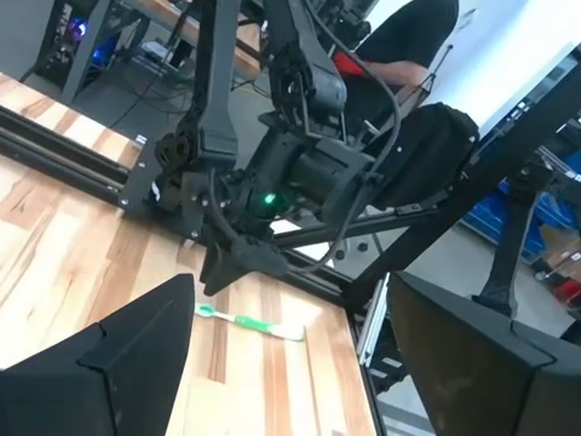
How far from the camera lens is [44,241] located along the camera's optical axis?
0.426 meters

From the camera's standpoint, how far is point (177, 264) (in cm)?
53.0

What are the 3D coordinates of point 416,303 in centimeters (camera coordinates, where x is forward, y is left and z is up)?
(9.2, -2.9, -2.0)

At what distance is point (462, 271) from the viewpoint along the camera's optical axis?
3981 millimetres

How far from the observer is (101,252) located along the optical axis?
1.526 feet

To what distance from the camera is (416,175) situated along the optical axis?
226.0cm

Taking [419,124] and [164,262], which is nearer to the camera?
[164,262]

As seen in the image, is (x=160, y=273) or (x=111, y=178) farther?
(x=111, y=178)

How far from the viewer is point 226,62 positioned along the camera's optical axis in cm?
49.0

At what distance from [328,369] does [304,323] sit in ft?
0.250

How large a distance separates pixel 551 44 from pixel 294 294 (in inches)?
177.30

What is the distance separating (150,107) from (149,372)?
2.474 meters

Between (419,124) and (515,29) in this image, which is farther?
(515,29)

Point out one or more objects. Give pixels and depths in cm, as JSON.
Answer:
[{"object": "green brush", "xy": [248, 323], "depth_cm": 52.5}]

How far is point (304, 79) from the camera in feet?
1.322

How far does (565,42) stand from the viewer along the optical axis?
12.845 feet

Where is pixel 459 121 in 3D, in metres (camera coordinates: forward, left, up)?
(2.182, -0.904, 0.518)

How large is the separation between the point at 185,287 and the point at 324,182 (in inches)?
12.69
